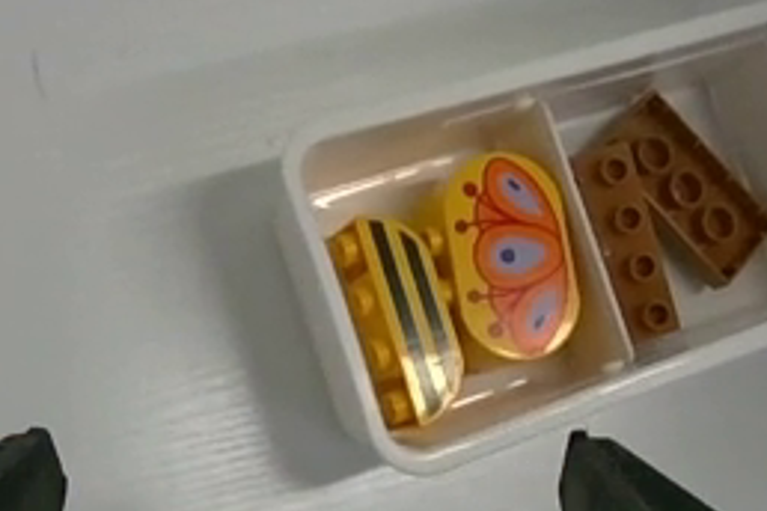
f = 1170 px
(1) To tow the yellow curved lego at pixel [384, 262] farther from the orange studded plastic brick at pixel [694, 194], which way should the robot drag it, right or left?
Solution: left
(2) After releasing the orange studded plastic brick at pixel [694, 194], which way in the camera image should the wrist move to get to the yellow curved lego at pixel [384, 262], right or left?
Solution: left
